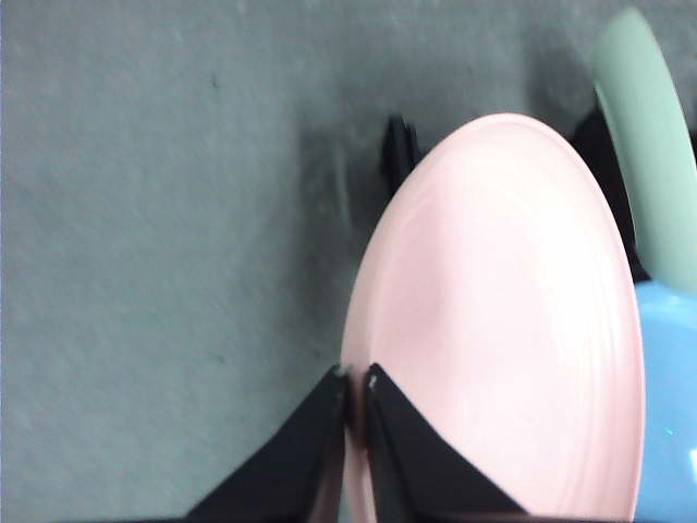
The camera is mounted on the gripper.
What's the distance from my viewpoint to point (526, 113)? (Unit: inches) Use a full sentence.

Looking through the camera, point (526, 113) is about 17.9 inches away.

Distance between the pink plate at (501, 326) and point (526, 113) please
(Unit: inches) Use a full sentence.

The distance from the pink plate at (501, 326) to point (526, 113) is 11.8 inches.

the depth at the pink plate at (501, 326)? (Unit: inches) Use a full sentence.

The depth of the pink plate at (501, 326) is 8.8 inches.

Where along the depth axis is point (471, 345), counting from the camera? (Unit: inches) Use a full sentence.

Point (471, 345) sits 8.2 inches from the camera.

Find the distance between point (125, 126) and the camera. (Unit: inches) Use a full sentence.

The distance from the camera to point (125, 126) comes out to 16.9 inches.

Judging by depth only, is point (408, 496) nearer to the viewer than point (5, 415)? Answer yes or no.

Yes

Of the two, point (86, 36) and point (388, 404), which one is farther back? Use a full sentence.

Of point (86, 36) and point (388, 404), the one farther from the camera is point (86, 36).

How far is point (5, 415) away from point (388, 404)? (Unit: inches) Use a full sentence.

The straight-line distance between point (5, 415) and point (388, 404) is 15.2 inches.

